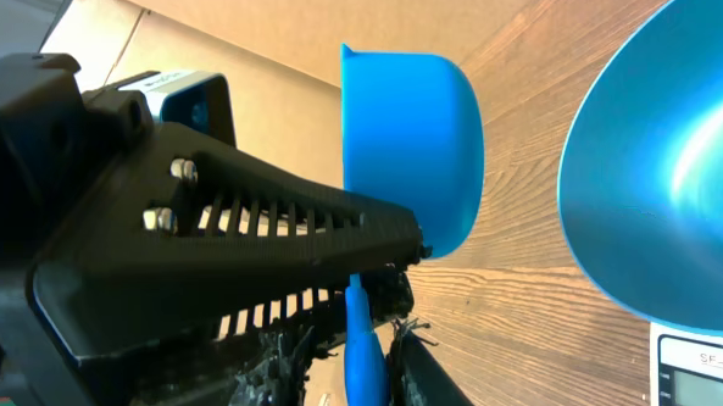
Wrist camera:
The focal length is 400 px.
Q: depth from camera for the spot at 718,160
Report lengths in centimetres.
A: 22.8 centimetres
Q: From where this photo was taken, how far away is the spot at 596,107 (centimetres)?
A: 24.4 centimetres
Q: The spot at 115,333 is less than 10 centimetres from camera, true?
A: yes
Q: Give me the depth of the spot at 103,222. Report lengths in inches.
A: 2.7 inches
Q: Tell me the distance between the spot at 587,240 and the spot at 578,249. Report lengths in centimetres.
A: 1.1 centimetres
